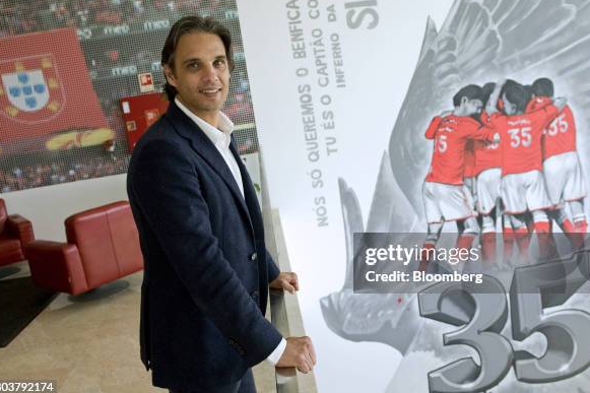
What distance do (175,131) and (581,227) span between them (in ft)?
28.5

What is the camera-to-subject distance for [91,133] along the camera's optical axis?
6.51 m

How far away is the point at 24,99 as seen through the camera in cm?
638

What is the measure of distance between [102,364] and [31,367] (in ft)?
1.75

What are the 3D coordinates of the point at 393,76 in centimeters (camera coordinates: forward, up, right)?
(684, 150, 123)

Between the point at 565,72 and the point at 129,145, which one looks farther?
the point at 565,72

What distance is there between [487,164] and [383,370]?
345cm

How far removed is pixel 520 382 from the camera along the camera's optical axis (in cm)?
898

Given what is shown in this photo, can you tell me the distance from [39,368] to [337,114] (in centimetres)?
436

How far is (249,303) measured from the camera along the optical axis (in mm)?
1400

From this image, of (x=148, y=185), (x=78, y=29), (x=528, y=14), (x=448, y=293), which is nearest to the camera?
(x=148, y=185)

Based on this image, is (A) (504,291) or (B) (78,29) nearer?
(B) (78,29)

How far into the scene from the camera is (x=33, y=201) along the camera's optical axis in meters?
6.55

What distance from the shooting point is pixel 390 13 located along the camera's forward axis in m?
6.74

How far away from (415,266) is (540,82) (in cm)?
325

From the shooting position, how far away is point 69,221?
16.3 ft

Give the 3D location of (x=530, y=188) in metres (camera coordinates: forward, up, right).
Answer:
(8.31, 0.12, 3.58)

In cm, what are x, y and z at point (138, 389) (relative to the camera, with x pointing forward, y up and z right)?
(370, -130, -105)

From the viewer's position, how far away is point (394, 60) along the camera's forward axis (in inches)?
268

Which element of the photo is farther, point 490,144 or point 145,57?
point 490,144

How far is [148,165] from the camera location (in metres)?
1.35

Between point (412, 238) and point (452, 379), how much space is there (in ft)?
8.52

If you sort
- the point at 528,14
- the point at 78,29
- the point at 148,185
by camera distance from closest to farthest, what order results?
1. the point at 148,185
2. the point at 78,29
3. the point at 528,14
